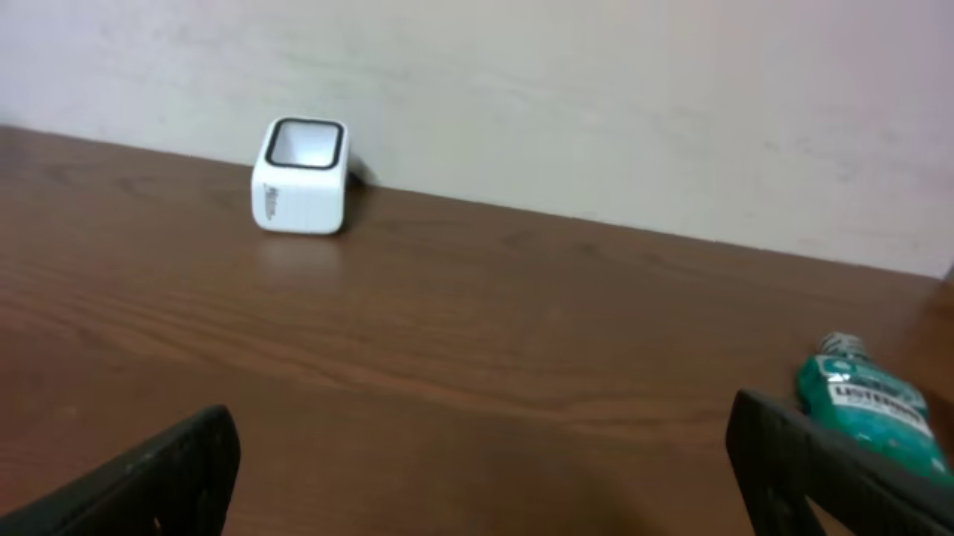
Q1. Please say if the bottle at pixel (x=866, y=404) is on the left or right of the tool.
A1. Right.

Q2. In this picture, how far from the camera is the bottle at pixel (x=866, y=404) in millimetres?
A2. About 314 mm.

